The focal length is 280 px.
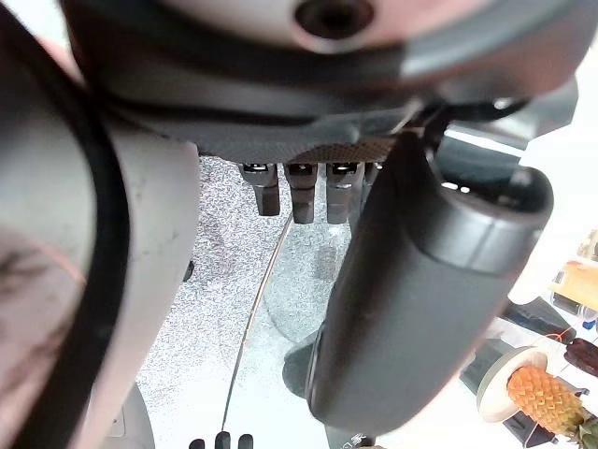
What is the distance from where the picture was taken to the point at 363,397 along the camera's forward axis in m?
0.084

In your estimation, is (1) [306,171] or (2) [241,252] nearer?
(1) [306,171]

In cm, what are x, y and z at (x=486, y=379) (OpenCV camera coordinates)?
(35.7, 29.8, 58.8)

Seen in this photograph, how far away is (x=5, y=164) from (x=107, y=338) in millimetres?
45

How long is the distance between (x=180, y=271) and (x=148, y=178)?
0.030 metres

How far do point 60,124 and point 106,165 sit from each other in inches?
0.45

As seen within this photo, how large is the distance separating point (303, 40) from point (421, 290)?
0.172 feet

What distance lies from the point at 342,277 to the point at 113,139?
0.066 metres

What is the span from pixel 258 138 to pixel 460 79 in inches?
1.77

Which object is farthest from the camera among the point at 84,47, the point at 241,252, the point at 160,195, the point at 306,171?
the point at 241,252

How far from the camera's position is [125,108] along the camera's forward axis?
0.058 meters

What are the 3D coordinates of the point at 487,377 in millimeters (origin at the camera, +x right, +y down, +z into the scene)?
(360, 294, 589)

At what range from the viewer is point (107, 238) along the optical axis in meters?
0.070

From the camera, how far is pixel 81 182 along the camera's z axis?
0.214ft

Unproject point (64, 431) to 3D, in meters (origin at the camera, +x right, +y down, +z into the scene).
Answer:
(-0.062, 0.049, 0.069)

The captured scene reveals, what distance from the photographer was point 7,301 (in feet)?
0.193

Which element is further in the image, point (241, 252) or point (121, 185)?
point (241, 252)

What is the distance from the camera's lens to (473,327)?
66 mm

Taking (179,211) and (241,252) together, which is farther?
(241,252)

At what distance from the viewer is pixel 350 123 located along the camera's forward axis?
63 mm

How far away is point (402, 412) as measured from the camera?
85 millimetres

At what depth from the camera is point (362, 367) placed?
0.261 ft

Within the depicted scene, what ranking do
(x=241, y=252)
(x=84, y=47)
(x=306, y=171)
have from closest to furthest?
(x=84, y=47) < (x=306, y=171) < (x=241, y=252)
